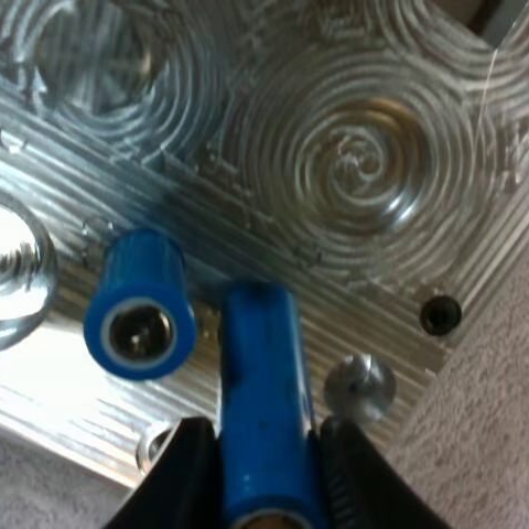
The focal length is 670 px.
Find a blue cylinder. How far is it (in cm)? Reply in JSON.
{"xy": [268, 438], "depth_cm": 9.8}
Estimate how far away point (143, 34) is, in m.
0.139
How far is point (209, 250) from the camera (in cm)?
15.3
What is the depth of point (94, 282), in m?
0.150
